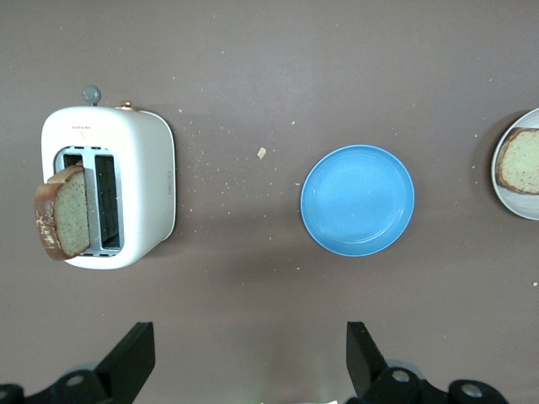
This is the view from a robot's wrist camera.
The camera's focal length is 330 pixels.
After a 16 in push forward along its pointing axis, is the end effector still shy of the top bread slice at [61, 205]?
no
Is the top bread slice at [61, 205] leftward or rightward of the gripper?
Going by the photo, left.
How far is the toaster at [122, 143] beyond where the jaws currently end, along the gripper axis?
About 26.4 cm along the axis.
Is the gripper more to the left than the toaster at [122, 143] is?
no
